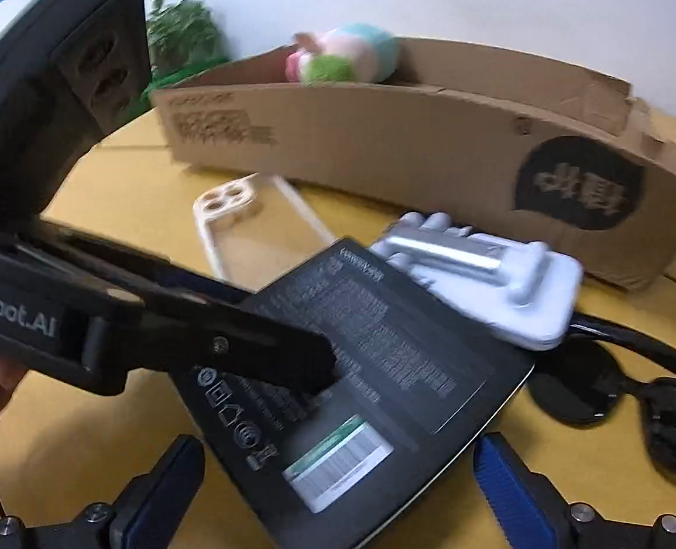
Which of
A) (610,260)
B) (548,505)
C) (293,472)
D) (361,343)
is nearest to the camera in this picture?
(548,505)

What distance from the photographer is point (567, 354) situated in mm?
151

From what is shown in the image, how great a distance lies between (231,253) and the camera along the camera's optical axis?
242 millimetres

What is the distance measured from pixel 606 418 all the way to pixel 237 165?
1.078 ft

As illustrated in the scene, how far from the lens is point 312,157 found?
0.826ft

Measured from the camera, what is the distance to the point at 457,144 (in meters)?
0.181

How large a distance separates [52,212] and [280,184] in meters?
0.371

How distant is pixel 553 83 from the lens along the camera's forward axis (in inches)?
14.85

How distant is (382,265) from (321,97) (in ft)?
0.406

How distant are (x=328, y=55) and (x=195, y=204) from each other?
0.804ft

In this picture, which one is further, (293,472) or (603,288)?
(603,288)

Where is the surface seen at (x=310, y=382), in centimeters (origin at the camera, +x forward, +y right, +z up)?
(11.3, -0.9, -3.5)

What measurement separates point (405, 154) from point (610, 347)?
6.38 inches

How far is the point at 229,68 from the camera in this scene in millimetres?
377

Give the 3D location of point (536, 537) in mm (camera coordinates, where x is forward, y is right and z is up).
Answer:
(60, 49, -61)

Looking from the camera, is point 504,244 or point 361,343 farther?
point 504,244

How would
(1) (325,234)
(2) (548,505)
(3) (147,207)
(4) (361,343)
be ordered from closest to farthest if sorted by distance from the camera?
(2) (548,505) < (4) (361,343) < (1) (325,234) < (3) (147,207)

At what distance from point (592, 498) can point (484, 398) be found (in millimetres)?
83

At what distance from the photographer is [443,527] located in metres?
0.110

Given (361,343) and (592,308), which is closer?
(361,343)

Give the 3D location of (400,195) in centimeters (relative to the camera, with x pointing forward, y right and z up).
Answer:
(23.2, 4.0, 5.3)

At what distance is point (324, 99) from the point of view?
20.8 cm

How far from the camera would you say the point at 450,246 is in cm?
17.4
